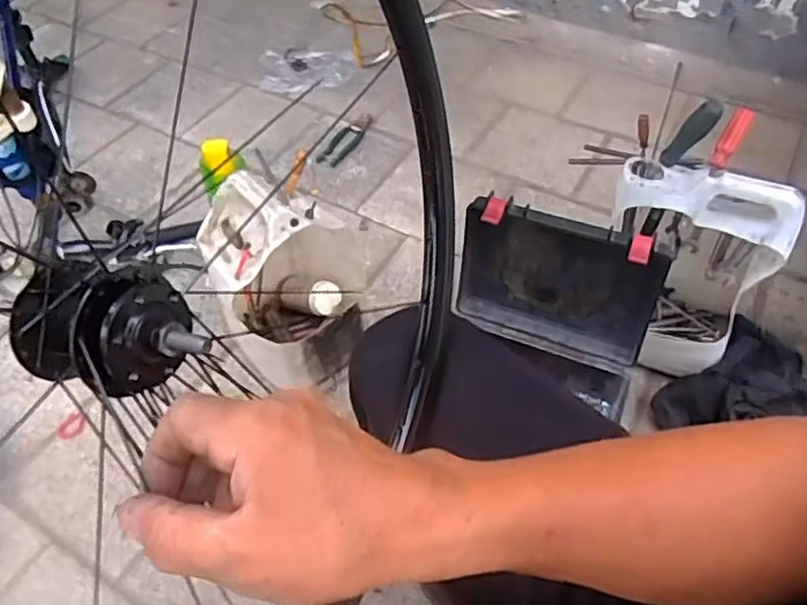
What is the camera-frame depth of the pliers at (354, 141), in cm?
151.2
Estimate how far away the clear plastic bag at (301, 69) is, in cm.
171.6
